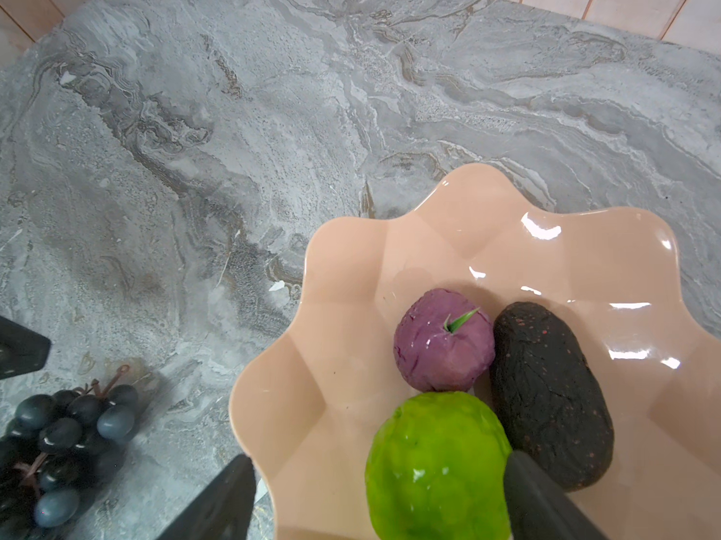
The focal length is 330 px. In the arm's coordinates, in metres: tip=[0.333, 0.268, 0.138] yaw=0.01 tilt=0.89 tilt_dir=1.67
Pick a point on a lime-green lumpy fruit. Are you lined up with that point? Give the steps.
Lime-green lumpy fruit: at (440, 450)
Where the gripper would land if lowered straight down: (387, 461)
Error right in the picture ≈ 0.022 m
Error up in the picture ≈ 0.004 m
Picture right, in the arm's axes = (cos(yaw), sin(yaw)) = (cos(0.01), sin(0.01)) = (1.000, 0.010)
Picture up, in the arm's axes = (-sin(yaw), cos(yaw)) = (-0.010, 1.000)
Move = error right × picture right + error up × picture up = 0.022 × (1.000, 0.010) + 0.004 × (-0.010, 1.000) = (0.022, 0.004) m
New position = tip + move = (0.333, 0.268) + (0.022, 0.004) = (0.355, 0.272) m
Distance to move = √(0.022² + 0.004²) = 0.022 m
Lined up (within 0.02 m)? 0.022 ≥ 0.02, so no
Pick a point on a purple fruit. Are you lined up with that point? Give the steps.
Purple fruit: at (443, 338)
Where the gripper would land if lowered straight down: (387, 461)
Error right in the picture ≈ 0.029 m
Error up in the picture ≈ 0.053 m
Picture right, in the arm's axes = (cos(yaw), sin(yaw)) = (cos(0.01), sin(0.01)) = (1.000, 0.010)
Picture up, in the arm's axes = (-sin(yaw), cos(yaw)) = (-0.010, 1.000)
Move = error right × picture right + error up × picture up = 0.029 × (1.000, 0.010) + 0.053 × (-0.010, 1.000) = (0.028, 0.053) m
New position = tip + move = (0.333, 0.268) + (0.028, 0.053) = (0.361, 0.321) m
Distance to move = √(0.028² + 0.053²) = 0.060 m
Lined up (within 0.02 m)? 0.060 ≥ 0.02, so no
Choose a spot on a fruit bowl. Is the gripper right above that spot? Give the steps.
Fruit bowl: at (718, 427)
Where the gripper would land if lowered straight down: (387, 461)
Error right in the picture ≈ 0.154 m
Error up in the picture ≈ 0.011 m
Picture right, in the arm's axes = (cos(yaw), sin(yaw)) = (cos(0.01), sin(0.01)) = (1.000, 0.010)
Picture up, in the arm's axes = (-sin(yaw), cos(yaw)) = (-0.010, 1.000)
Move = error right × picture right + error up × picture up = 0.154 × (1.000, 0.010) + 0.011 × (-0.010, 1.000) = (0.154, 0.013) m
New position = tip + move = (0.333, 0.268) + (0.154, 0.013) = (0.487, 0.281) m
Distance to move = √(0.154² + 0.013²) = 0.155 m
Lined up (within 0.02 m)? 0.155 ≥ 0.02, so no
